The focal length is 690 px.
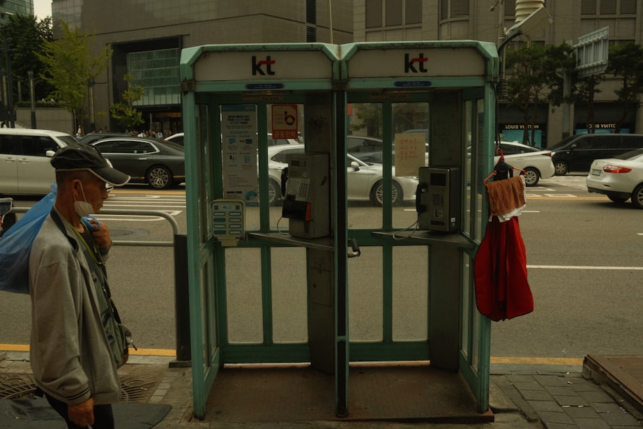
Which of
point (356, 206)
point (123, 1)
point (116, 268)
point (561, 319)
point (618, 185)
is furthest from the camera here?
point (123, 1)

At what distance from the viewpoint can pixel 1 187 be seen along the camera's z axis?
53.7 ft

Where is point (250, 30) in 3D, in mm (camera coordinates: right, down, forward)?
(-5166, -13308, 49595)

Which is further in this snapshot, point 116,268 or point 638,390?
point 116,268

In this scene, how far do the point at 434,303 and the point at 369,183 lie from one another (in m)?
1.05

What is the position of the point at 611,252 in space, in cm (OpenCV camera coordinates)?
(439, 57, 1035)

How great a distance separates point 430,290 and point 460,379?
70cm

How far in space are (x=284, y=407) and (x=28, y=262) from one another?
240 centimetres

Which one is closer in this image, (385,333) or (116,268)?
(385,333)

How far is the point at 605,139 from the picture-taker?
24.6m

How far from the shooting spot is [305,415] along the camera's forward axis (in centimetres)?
454

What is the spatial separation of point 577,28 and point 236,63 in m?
42.8

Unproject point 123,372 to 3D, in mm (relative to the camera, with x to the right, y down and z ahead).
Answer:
(-1547, 1229, 5336)

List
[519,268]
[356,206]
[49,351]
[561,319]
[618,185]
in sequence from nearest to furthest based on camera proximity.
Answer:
[49,351] → [519,268] → [356,206] → [561,319] → [618,185]

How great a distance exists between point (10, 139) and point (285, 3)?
37.7 metres

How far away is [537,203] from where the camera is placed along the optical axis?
53.3 ft

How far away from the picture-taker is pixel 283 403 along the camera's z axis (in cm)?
474

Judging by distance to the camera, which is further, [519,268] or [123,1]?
[123,1]

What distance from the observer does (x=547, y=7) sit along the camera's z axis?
4177cm

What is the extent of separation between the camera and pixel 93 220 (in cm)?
323

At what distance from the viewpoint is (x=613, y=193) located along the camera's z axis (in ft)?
51.0

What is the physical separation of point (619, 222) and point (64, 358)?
1246cm

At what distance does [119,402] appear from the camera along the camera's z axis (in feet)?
15.3
